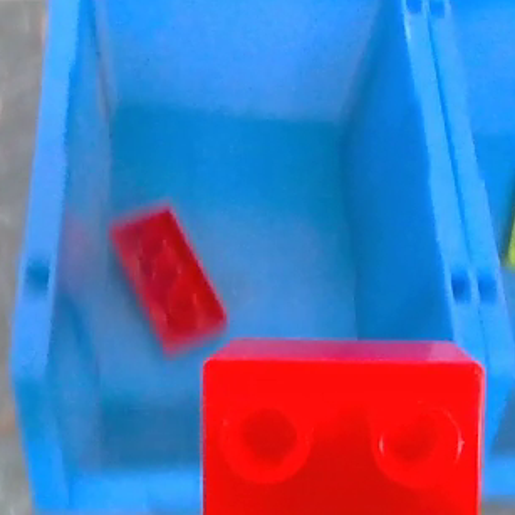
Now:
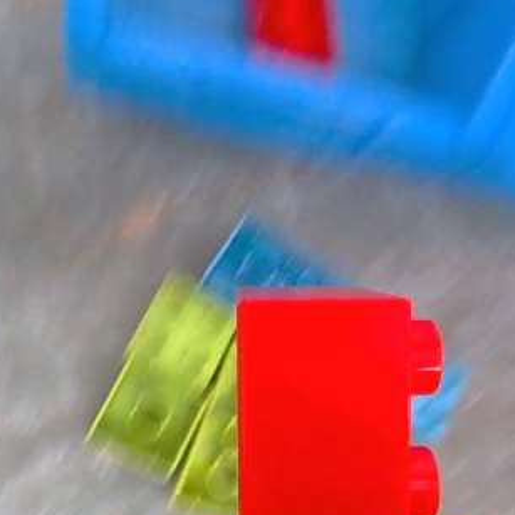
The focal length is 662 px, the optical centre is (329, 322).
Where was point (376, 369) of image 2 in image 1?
moved
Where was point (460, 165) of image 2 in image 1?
hidden
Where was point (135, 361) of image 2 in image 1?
out of view
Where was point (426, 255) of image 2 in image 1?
out of view
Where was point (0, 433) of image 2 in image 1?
out of view
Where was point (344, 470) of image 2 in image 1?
moved
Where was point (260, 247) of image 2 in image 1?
out of view
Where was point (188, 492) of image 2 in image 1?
out of view
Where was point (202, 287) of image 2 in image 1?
out of view
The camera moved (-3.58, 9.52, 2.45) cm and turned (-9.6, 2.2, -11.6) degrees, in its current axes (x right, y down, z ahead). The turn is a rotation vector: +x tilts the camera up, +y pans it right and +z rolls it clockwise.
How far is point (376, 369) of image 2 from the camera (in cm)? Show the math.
Match in image 1: it moved, so can't triangulate
Estimated depth ≈ 6.8 cm
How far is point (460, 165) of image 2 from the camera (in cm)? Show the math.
Match in image 1: hidden, so can't triangulate
Estimated depth ≈ 26.5 cm
